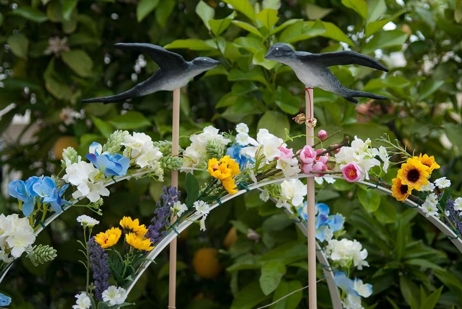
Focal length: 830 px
**Question:** Does a 4 centimeters opening suffice to grasp the purple lavender sprig @ x=99, y=267 across its width?
a: Yes
b: No
**Answer:** a: Yes

**Question:** How long is the blue hydrangea flower @ x=38, y=191 from one end to the other?
a: 5 centimeters
b: 3 centimeters
c: 4 centimeters
d: 7 centimeters
**Answer:** d: 7 centimeters

**Question:** Is the breadth of the yellow lemon on tree @ x=207, y=262 smaller than 3 centimeters?
a: Yes
b: No
**Answer:** b: No

